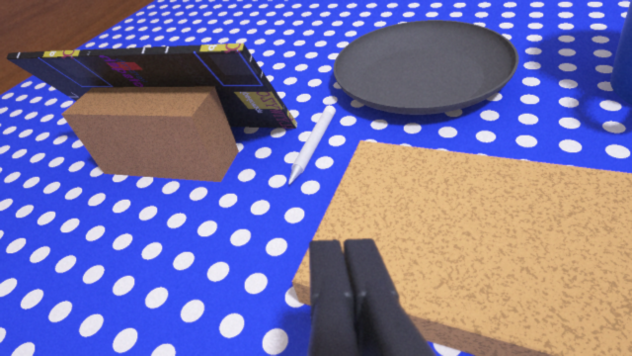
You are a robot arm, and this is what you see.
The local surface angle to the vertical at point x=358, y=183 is 90°.
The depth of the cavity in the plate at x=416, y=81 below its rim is 0.017 m.
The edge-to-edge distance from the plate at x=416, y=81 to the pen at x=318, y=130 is 0.015 m.
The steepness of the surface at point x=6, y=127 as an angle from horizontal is 0°.
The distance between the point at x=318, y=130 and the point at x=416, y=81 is 0.100 m.
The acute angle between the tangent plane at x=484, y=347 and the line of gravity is 0°.
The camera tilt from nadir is 47°.
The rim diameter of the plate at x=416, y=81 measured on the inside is 0.140 m.
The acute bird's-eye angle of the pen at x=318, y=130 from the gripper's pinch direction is 67°.
